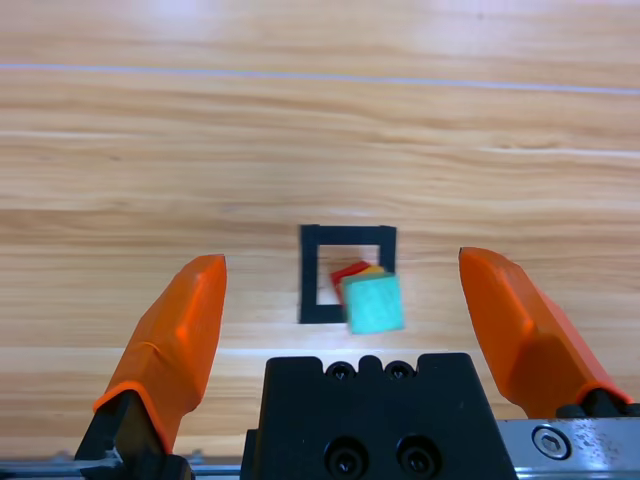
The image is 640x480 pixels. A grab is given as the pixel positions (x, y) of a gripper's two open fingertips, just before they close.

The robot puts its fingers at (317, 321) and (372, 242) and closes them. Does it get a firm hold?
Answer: No

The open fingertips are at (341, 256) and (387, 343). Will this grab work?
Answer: Yes

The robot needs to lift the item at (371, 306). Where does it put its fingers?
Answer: [[329, 304], [404, 293]]

